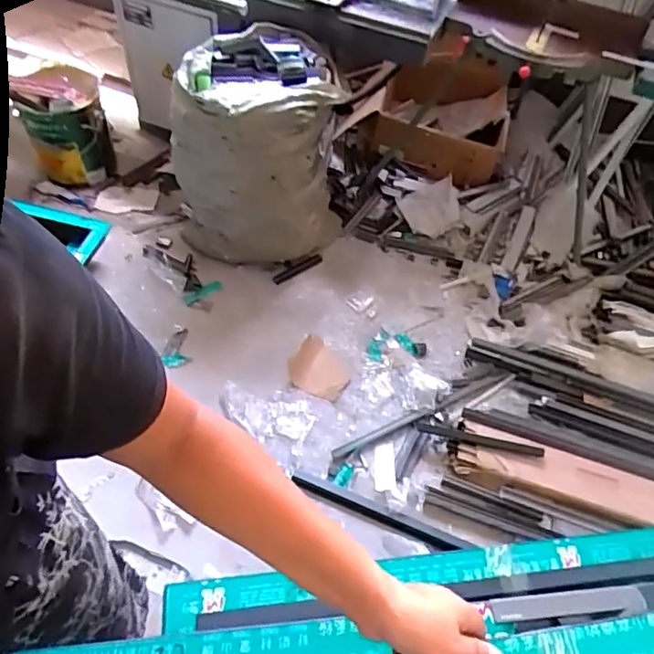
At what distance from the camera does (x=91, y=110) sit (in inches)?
72.39

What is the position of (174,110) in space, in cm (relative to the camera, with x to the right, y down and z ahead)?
(-42.7, -60.3, 154.9)

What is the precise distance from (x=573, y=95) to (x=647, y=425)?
1.45 m

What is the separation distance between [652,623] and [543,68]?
1.69m

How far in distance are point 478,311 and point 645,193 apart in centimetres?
87.3

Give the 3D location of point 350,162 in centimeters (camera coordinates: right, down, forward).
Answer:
(9.9, -69.9, 235.5)

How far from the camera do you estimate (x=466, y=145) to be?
7.046 feet

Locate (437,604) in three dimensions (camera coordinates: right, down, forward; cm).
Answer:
(8.8, 22.2, 44.5)

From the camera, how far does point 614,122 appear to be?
2213 millimetres

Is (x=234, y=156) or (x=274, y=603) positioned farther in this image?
(x=234, y=156)

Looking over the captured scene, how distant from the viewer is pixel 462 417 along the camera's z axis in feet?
5.30

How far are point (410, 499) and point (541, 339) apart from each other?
0.71 m

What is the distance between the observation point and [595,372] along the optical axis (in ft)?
5.78

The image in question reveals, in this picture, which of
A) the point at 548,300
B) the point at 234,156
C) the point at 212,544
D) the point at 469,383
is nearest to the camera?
the point at 212,544

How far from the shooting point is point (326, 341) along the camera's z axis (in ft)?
5.89

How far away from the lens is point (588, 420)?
1654 millimetres

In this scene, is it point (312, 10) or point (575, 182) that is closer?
point (312, 10)

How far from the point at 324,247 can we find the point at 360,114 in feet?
2.64

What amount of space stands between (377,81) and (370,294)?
1047 millimetres

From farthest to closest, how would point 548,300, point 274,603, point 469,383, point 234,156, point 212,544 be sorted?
point 548,300
point 469,383
point 234,156
point 212,544
point 274,603

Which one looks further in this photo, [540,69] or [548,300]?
[548,300]

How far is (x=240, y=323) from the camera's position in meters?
1.83

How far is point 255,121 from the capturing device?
4.803 feet
